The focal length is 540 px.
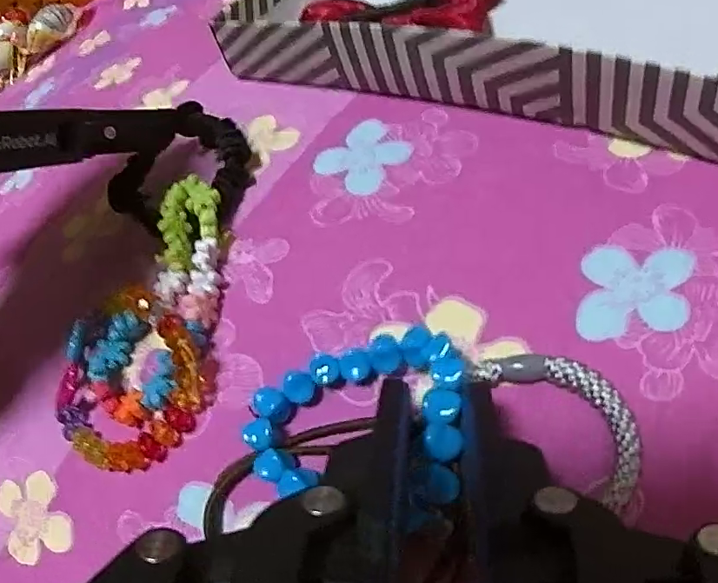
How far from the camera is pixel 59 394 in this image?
0.17m

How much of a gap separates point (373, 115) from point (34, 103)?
1.080 feet

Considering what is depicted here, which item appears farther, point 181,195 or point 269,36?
point 269,36

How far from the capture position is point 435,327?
6.06 inches

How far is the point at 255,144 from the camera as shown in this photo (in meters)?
0.23

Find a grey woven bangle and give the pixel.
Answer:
[612, 405]

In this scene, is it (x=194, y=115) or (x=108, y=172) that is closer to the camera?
(x=194, y=115)

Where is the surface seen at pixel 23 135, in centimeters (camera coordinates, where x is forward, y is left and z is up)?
(13.4, 10.4, 4.5)

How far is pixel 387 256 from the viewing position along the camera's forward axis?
17.3cm

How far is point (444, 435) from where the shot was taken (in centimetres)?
11.8

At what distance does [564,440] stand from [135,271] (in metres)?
0.17

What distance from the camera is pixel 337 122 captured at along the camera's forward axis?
0.731ft

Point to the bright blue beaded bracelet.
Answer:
(355, 366)

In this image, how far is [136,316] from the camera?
17.7 centimetres

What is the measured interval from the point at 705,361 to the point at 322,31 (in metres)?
0.19

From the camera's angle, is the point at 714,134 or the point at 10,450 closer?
the point at 714,134

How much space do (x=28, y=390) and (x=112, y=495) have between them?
7.1cm

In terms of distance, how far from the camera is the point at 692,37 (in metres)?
0.20

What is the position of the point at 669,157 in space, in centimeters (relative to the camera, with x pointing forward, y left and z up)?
(16.5, -11.2, 4.8)
